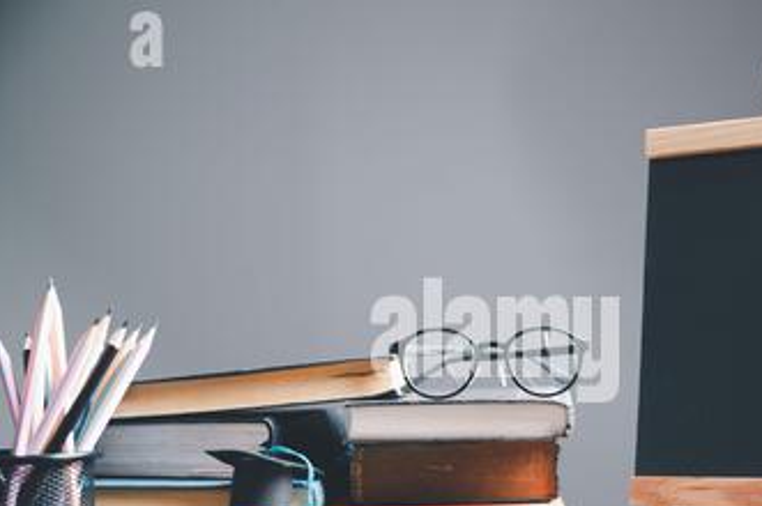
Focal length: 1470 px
Figure out the length of the eyeglasses.
Options: 156 millimetres | 289 millimetres
156 millimetres
what is distance of the pencil near (35, 378) to the camera
Options: 1491 millimetres | 864 millimetres
864 millimetres
what depth is the book with red cover near (454, 472) at
Options: 235 millimetres | 949 millimetres | 472 millimetres
949 millimetres
